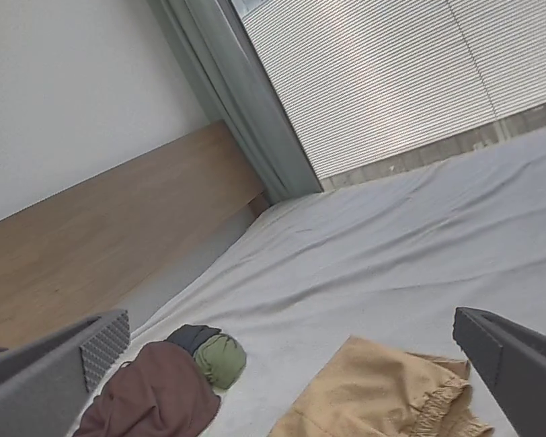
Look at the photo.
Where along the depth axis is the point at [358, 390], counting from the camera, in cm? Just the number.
45.8
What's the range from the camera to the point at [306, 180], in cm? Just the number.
155.4
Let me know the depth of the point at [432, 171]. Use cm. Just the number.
110.0
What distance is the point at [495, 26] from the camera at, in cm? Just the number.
93.2
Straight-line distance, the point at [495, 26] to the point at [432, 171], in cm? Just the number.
55.8
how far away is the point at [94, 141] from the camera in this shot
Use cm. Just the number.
119.0
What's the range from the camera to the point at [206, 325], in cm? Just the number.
82.4
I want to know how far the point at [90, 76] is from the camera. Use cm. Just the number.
120.2
